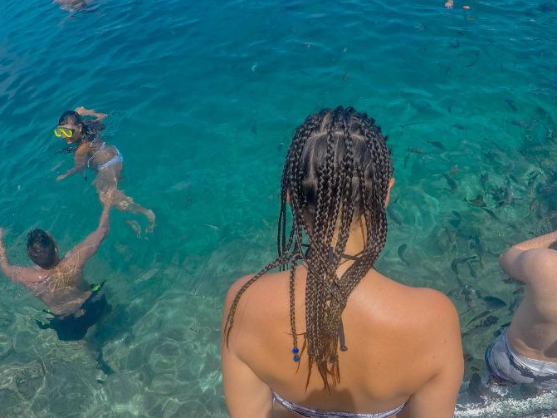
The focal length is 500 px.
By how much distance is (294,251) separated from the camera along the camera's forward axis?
164 centimetres

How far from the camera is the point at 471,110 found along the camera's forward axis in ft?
25.2

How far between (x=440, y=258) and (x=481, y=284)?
0.59 meters

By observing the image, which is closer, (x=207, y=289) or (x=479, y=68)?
(x=207, y=289)

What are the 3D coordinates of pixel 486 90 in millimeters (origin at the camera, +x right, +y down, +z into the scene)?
(3492, -1959, 8056)

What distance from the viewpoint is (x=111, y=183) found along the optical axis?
762 centimetres

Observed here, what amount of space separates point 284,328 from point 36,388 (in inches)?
188

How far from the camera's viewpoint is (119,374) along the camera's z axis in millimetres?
5294

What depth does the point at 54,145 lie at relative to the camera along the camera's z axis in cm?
903

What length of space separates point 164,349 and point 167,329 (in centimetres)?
27

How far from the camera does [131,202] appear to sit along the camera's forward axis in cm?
730

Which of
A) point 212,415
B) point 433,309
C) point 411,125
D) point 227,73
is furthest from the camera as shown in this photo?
point 227,73

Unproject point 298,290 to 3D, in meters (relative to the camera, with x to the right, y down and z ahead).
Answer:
(0.07, 0.26, 1.57)

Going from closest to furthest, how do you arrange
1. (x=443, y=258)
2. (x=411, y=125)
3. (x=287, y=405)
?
(x=287, y=405) → (x=443, y=258) → (x=411, y=125)

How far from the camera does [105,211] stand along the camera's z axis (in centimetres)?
665

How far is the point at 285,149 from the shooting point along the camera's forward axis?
25.4ft

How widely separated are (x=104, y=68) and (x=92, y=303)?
6609 mm

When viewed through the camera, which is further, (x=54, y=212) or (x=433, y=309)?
(x=54, y=212)

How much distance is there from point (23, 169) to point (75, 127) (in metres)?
1.96

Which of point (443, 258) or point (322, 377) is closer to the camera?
point (322, 377)

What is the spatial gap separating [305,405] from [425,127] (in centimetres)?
634

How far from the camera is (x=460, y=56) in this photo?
9022 millimetres

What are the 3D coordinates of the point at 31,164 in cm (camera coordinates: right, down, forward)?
(-399, -70, 872)
